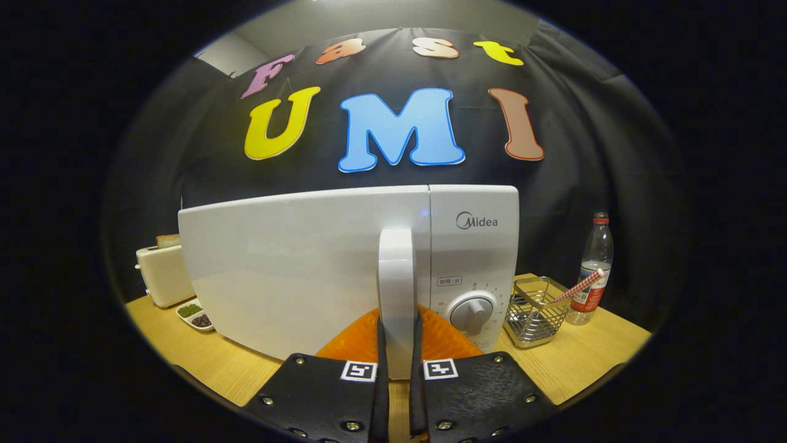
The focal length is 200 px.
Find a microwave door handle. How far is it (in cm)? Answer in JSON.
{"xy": [396, 289], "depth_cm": 10.8}
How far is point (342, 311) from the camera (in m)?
0.144
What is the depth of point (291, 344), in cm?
15.6
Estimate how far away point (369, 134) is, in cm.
46.1
